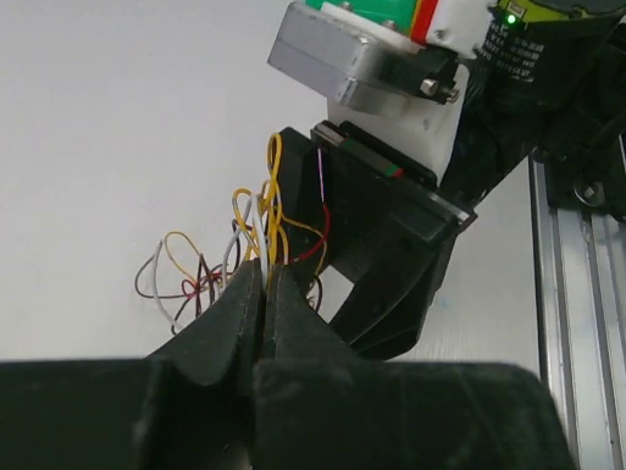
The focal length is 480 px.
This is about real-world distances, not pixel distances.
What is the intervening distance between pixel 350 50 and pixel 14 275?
0.38 m

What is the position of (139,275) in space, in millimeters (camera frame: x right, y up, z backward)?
(-150, -35, -405)

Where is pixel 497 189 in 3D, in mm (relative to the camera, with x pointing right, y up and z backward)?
(174, 43, -460)

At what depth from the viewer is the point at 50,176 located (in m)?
0.45

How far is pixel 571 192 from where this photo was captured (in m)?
0.45

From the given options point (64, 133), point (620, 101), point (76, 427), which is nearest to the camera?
point (76, 427)

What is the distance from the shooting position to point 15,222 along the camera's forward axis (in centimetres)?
42.4

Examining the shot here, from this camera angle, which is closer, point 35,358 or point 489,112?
point 489,112

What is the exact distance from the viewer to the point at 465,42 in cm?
16.3

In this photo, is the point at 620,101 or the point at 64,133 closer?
the point at 620,101

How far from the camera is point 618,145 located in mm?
472

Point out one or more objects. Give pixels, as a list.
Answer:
- cables (200, 274)

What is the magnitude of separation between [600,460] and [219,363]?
0.38 metres

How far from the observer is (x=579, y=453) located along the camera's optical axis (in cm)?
35.5

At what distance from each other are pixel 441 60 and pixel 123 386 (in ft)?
0.51

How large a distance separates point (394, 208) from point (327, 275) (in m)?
0.22

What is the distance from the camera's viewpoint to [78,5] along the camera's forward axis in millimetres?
569

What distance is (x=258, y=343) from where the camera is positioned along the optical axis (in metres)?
0.09
